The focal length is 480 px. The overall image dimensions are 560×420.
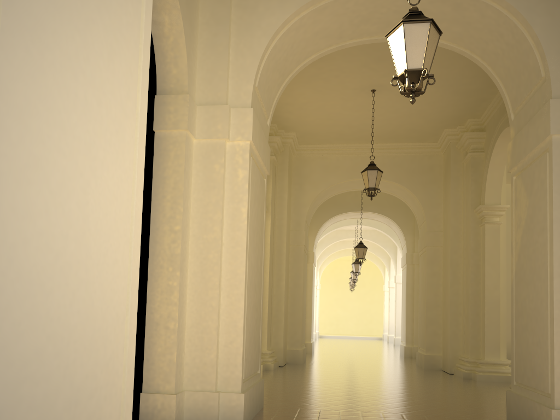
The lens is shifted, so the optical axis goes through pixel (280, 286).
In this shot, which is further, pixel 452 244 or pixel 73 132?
pixel 452 244

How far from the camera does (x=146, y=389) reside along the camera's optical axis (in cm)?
561

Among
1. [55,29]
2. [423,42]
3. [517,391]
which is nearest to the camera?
[55,29]

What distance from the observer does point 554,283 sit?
18.0ft

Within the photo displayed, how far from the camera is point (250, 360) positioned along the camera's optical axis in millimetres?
6403

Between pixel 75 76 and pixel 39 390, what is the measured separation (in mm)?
1386

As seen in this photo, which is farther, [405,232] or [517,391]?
[405,232]

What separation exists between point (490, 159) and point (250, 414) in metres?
8.77

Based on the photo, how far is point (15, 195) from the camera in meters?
1.78

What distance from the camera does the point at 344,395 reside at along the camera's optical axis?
8.56m

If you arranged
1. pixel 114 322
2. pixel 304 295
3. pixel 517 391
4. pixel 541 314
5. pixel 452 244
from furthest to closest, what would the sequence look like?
pixel 304 295, pixel 452 244, pixel 517 391, pixel 541 314, pixel 114 322

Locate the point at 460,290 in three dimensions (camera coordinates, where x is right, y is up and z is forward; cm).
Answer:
(484, -10, 1283)

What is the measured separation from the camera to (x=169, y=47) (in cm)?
573

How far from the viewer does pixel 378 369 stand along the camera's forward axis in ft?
43.5

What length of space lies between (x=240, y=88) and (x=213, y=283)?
2.52 m

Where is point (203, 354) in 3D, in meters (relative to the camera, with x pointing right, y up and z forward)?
(-0.94, -0.83, 5.86)

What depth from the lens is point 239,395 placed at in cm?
581

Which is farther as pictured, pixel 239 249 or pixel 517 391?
pixel 517 391

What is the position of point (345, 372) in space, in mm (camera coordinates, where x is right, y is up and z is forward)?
(1681, -2220, 12322)

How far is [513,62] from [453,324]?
7689mm

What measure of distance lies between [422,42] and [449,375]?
9.75 metres

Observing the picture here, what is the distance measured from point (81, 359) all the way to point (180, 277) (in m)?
3.47

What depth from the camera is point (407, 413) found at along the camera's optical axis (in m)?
7.06
